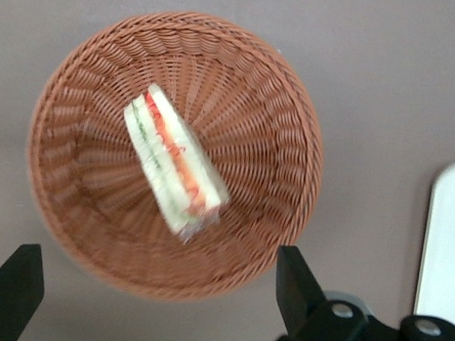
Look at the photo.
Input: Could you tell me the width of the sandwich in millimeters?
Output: 54 mm
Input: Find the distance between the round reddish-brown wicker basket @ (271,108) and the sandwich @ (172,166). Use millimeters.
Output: 137 mm
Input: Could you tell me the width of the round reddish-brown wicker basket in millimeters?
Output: 289 mm
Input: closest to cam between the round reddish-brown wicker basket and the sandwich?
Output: the sandwich
